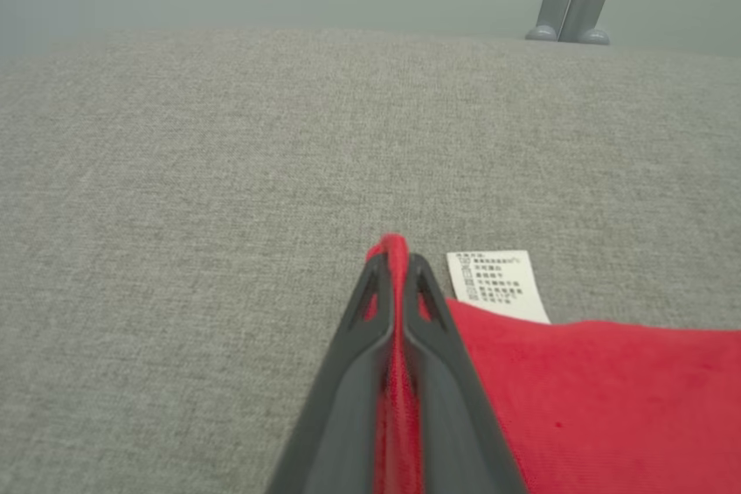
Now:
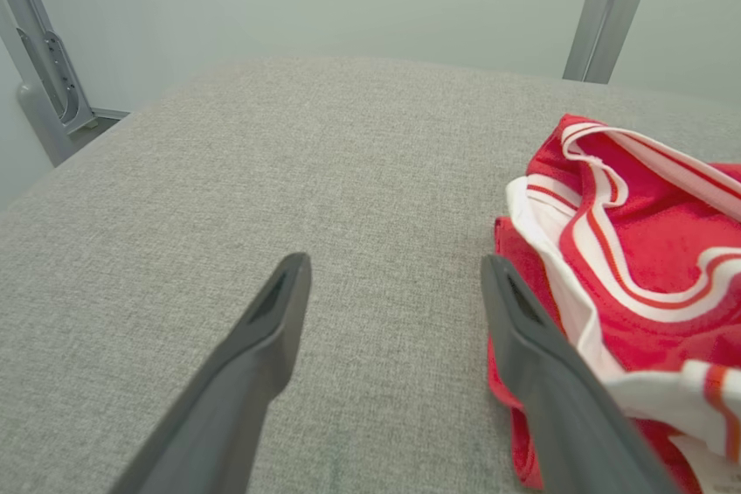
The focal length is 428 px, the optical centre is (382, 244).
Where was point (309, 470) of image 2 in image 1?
out of view
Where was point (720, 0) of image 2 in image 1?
out of view
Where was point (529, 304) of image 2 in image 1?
on the gripper
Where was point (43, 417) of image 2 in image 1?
out of view
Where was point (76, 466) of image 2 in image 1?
out of view
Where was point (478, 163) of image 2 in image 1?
hidden
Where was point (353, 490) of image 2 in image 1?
out of view
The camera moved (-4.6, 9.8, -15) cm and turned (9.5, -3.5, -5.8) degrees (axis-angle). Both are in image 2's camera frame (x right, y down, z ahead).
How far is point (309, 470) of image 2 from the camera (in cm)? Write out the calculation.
Same point in image 1: out of view, so can't triangulate
Estimated depth ≈ 14.3 cm
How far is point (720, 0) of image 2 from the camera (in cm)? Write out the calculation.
Same point in image 1: out of view, so can't triangulate
Estimated depth ≈ 56.9 cm
